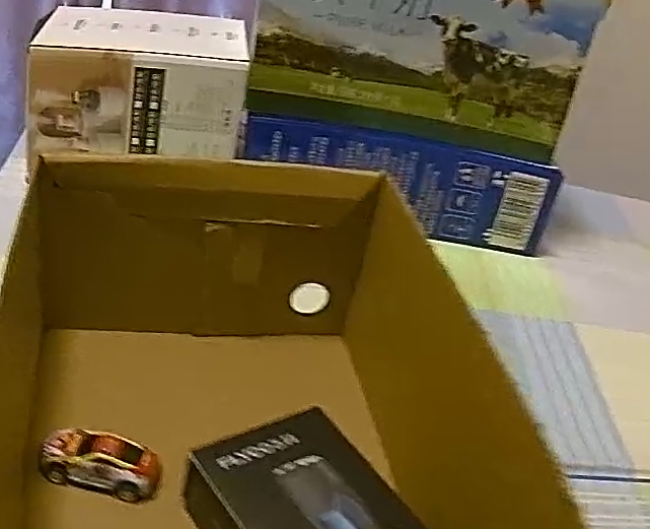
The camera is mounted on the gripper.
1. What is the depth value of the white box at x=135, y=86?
60.1 cm
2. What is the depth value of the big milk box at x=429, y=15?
58.1 cm
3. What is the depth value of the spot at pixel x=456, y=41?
59.4 cm
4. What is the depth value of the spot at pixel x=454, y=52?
60.0 cm
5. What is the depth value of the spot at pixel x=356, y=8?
57.5 cm
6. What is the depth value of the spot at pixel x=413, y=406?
40.8 cm
